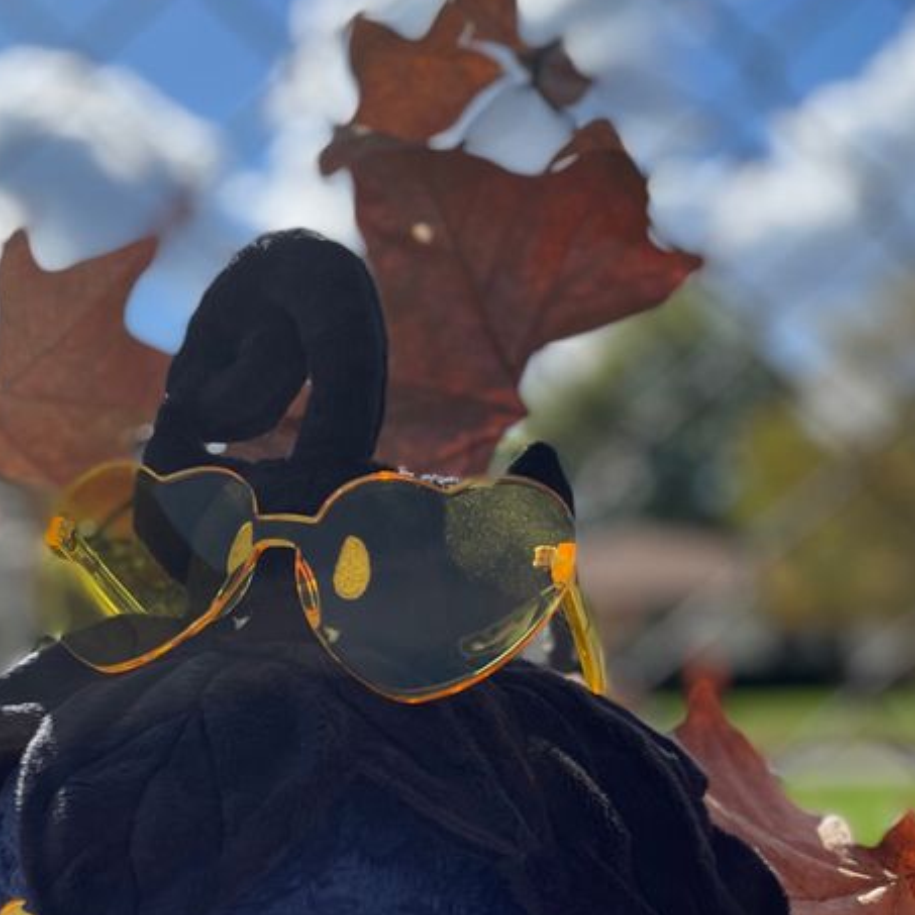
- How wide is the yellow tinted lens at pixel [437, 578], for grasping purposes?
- approx. 6.6 centimetres
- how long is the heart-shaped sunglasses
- approx. 13.5 centimetres
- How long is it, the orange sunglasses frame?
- approx. 15.0 centimetres
